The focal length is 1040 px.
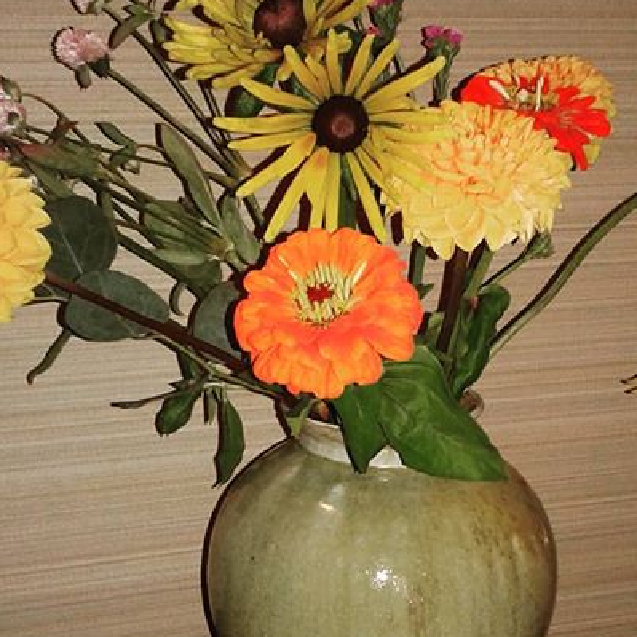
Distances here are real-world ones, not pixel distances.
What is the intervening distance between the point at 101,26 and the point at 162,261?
0.28 m

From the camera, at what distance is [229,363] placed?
694mm

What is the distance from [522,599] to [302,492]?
0.51ft

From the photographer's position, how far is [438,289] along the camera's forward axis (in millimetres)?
975

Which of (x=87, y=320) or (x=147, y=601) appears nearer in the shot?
(x=87, y=320)

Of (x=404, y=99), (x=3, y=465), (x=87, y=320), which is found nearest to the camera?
(x=404, y=99)

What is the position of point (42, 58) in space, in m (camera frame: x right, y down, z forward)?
(-0.22, -0.21, 0.85)

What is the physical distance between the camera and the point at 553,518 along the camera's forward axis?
1093mm

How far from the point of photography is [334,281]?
0.58m

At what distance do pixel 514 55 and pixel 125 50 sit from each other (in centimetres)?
35

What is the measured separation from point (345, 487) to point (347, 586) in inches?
2.4

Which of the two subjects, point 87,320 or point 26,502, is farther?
point 26,502

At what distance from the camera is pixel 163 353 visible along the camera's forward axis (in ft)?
3.06

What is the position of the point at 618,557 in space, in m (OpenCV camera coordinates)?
(0.33, 0.26, 1.13)

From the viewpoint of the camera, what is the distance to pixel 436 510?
2.11 ft

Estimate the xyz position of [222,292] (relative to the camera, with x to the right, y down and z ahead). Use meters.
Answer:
(-0.06, -0.02, 0.70)

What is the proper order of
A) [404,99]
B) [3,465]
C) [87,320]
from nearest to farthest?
[404,99] < [87,320] < [3,465]

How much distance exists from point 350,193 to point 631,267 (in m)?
0.49

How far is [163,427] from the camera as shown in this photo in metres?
0.73

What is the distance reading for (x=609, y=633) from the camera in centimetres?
116

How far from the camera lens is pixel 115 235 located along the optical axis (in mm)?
669

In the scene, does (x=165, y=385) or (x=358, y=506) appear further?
(x=165, y=385)

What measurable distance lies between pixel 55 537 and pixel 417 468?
0.46 meters
